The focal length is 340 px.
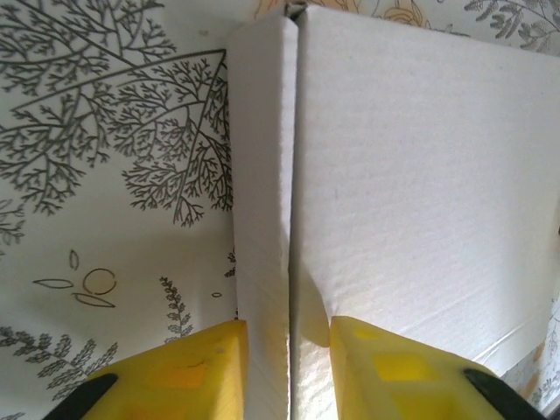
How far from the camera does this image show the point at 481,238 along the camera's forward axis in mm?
134

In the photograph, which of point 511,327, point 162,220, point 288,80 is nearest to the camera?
point 288,80

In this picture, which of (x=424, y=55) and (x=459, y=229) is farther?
(x=459, y=229)

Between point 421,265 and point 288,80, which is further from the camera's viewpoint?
point 421,265

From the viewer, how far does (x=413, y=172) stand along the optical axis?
0.10 metres

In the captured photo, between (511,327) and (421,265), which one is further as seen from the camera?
(511,327)

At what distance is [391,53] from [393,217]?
0.144 feet

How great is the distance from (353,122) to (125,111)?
5.4cm

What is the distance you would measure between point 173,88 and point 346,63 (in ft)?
0.14

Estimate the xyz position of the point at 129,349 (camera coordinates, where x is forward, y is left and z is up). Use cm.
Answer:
(9.4, 4.3, -3.9)

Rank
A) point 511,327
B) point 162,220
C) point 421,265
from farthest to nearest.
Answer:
point 511,327, point 421,265, point 162,220

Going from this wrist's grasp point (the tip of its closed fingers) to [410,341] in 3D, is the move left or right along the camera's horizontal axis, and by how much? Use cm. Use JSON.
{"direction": "right", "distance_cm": 2.6}

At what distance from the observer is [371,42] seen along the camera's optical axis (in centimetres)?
8.2

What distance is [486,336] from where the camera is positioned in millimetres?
159

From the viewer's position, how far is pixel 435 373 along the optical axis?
0.207 feet

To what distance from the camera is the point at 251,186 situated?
0.279 ft

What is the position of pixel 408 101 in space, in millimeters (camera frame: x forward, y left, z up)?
(93, -34, 30)

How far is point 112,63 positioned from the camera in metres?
0.08

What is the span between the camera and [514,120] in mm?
131

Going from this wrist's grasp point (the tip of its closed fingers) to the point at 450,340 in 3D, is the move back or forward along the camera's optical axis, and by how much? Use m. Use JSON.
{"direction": "forward", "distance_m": 0.044}

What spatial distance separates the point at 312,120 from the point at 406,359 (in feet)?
0.18

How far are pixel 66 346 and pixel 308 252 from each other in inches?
2.56

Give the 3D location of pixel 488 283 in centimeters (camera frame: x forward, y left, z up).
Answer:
(14.7, -9.0, -3.2)

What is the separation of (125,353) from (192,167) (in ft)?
0.18

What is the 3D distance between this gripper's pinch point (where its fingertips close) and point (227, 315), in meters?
0.03

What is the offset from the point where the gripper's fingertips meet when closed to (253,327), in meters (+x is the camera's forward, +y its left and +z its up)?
(0.004, 0.010, 0.001)

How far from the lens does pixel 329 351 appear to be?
95 millimetres
